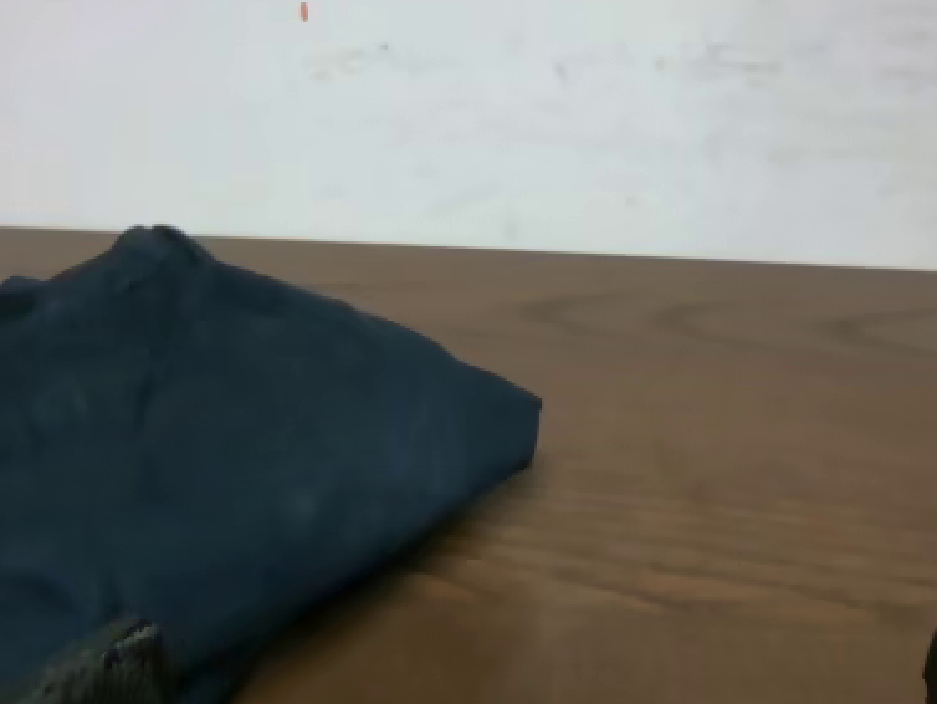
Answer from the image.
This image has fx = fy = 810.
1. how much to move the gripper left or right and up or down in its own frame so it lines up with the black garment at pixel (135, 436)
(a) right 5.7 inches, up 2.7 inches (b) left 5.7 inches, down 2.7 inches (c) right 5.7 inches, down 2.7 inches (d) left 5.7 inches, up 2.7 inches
(b)
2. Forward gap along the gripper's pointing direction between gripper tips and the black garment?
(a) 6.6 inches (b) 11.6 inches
(a)
